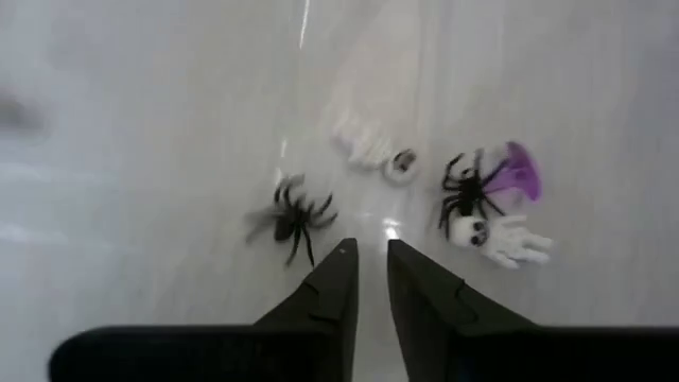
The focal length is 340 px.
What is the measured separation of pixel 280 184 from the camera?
13.1 centimetres

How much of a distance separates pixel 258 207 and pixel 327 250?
0.030 metres

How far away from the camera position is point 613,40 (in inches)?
5.88

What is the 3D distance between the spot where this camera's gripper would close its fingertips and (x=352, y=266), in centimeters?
2.6

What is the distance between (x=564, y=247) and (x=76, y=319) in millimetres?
182

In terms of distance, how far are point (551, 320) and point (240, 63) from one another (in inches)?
6.17

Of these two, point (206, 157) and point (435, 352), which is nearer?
point (435, 352)

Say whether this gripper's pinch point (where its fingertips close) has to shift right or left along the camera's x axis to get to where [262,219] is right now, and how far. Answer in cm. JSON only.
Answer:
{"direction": "left", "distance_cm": 4.0}

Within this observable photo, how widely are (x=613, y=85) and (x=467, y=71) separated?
0.064 m

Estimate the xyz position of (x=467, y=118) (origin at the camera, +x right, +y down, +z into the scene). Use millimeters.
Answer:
(51, -31, 139)

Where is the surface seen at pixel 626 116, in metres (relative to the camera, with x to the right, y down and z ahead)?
(0.120, -0.033, 0.144)

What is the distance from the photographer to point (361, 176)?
0.436 feet

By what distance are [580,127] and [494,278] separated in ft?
0.241

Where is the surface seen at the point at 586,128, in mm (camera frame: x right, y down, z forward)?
(101, -27, 141)

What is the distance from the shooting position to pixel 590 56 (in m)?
0.147

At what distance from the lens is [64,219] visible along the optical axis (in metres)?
0.124

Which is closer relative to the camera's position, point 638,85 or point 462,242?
point 462,242

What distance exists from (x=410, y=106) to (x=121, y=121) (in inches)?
4.45

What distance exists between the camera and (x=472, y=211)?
12.7 centimetres

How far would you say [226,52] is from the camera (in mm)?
139

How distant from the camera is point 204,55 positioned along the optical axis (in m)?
0.138

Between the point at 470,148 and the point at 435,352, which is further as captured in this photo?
the point at 470,148

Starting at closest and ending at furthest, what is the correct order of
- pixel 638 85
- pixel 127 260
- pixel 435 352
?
pixel 435 352, pixel 127 260, pixel 638 85

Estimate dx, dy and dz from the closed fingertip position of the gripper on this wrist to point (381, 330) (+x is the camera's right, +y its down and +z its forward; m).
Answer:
(0.004, 0.030, 0.014)

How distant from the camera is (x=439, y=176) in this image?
134 millimetres

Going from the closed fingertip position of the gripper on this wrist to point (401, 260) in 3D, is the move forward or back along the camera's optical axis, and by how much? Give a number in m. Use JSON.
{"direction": "back", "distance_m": 0.021}

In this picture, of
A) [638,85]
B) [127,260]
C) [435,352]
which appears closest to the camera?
[435,352]
